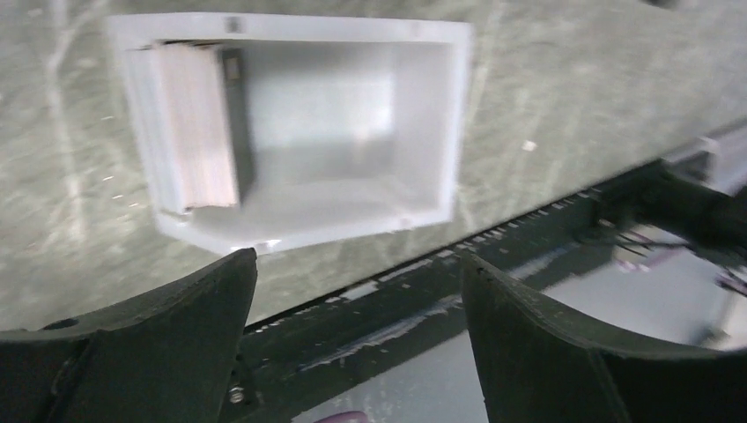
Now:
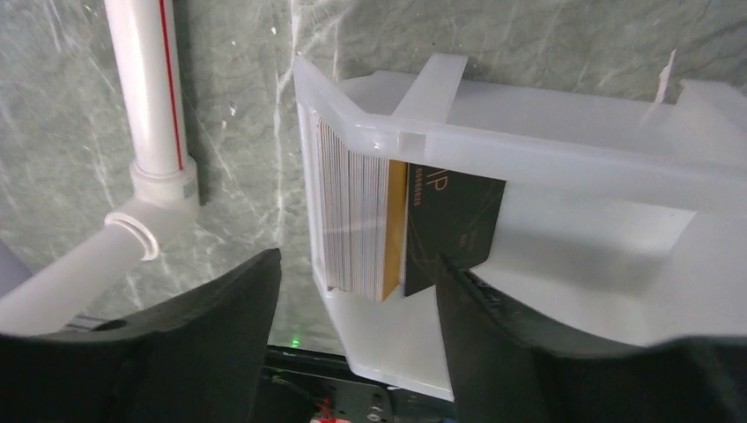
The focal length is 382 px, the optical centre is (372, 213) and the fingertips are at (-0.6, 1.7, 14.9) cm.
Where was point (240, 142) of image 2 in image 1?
[10, 131]
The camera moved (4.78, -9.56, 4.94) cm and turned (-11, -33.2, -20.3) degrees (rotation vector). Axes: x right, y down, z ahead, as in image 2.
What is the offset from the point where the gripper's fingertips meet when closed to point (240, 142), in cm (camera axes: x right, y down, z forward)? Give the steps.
Match in image 1: (10, 131)
Lens distortion: small
Corrected for the turn = (10, 131) rotated by (11, 33.2, 20.3) degrees = (337, 17)
Shift in y = 17 - 142 = -125 px
Pixels from centre = 17 - 213 = -196 px
Depth = (focal length * move down - pixels from centre * move ahead) / shift = (382 * (-9.56) - (-196) * 4.94) / (-125) = (-3651.92 - (-968.24)) / (-125) = -2683.68 / (-125) = 21.5 cm
Right of the camera = (x - centre x) * depth / focal length = (240 - 372) * 21.5 / 382 = -7.4 cm
Down from the camera = (y - centre y) * depth / focal length = (142 - 213) * 21.5 / 382 = -4.0 cm
Offset = (right, down, depth) - fingertips = (-7.4, -4.0, 21.5) - (-0.6, 1.7, 14.9) = (-6.8, -5.7, 6.6) cm
Between the fingers? no
